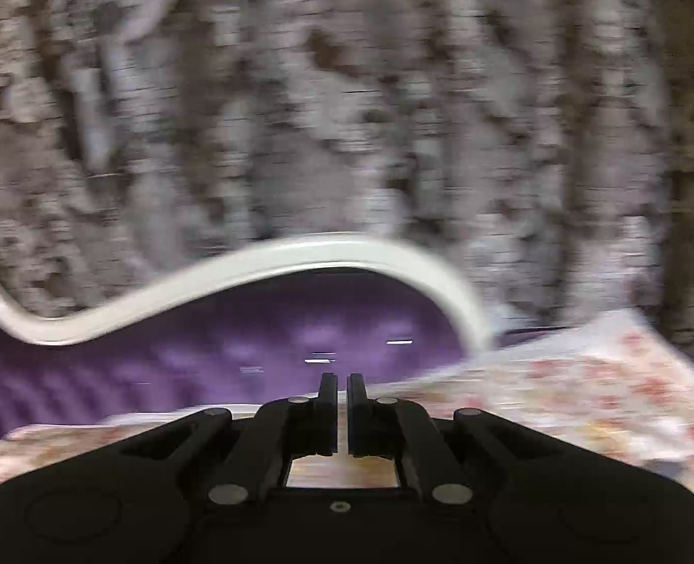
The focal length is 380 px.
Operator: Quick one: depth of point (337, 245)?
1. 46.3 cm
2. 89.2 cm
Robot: 1
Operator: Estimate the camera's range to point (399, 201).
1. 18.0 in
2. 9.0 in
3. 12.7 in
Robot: 1
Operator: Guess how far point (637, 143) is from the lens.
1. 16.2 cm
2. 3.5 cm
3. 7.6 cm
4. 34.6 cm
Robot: 4
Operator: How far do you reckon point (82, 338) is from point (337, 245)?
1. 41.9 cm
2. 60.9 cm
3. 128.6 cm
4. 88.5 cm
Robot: 1
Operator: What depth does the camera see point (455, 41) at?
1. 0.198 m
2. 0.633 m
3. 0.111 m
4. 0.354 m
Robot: 4
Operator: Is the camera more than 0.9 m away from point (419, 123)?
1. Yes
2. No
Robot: 2
